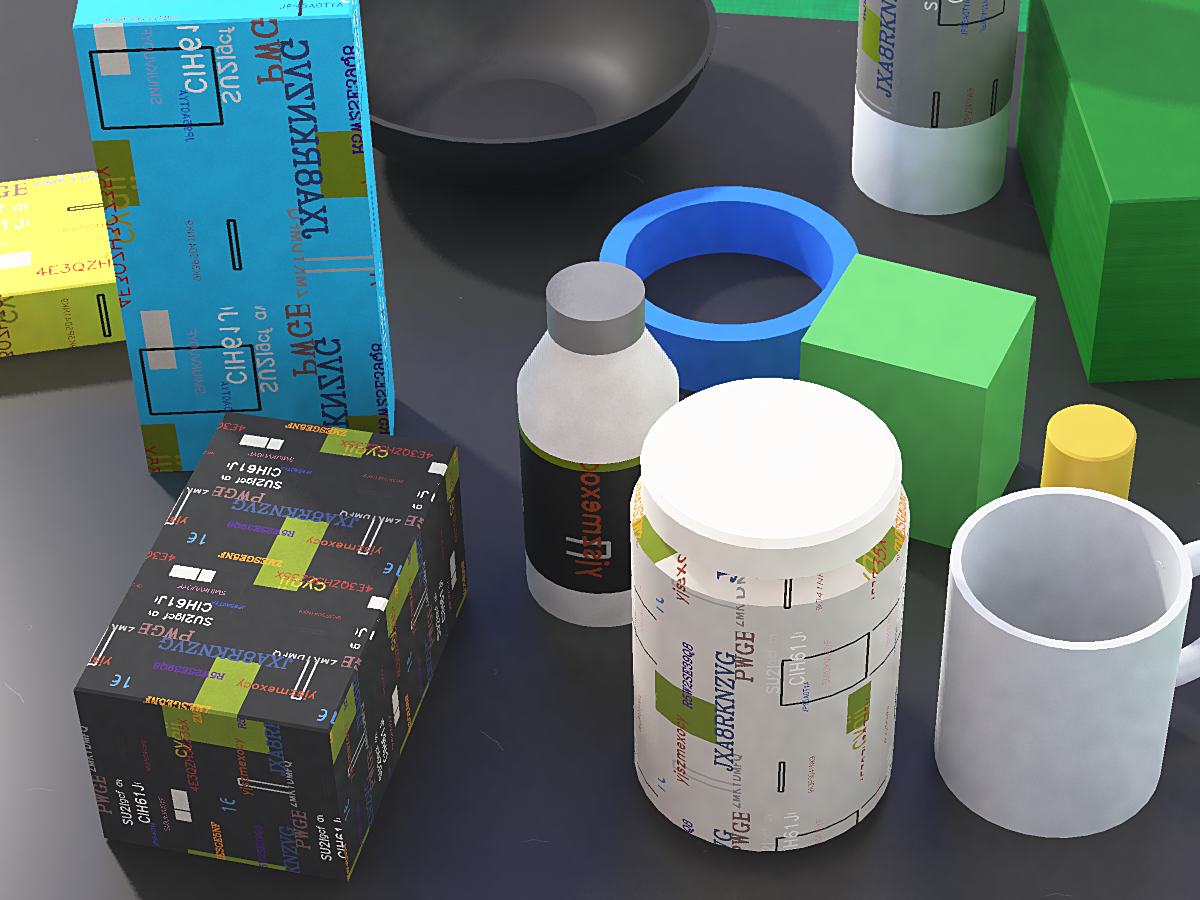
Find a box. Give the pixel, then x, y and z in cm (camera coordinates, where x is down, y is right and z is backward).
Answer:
[239, 213], at (-7.6, -11.6, -86.4)

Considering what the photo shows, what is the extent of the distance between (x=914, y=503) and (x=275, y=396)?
0.22 m

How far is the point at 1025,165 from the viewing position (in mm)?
1057

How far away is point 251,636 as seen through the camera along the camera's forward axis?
2.554 ft

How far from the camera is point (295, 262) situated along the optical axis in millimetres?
877

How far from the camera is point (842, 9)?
7.837 feet

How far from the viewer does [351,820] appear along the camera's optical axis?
0.78m

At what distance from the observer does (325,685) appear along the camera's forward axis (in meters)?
0.76

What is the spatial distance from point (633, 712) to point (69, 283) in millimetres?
280

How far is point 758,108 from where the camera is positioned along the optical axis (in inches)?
43.32

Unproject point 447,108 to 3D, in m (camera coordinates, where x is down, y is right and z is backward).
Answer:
(-0.140, -0.062, -1.098)

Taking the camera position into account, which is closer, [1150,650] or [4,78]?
[1150,650]

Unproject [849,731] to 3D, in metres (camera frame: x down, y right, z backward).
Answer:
(0.080, 0.071, -0.766)

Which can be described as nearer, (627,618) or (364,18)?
(627,618)

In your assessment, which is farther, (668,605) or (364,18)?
(364,18)

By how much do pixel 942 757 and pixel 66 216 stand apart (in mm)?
400

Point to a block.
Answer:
(930, 380)

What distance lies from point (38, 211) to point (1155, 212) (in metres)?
0.41

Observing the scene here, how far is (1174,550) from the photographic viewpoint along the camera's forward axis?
77.8cm
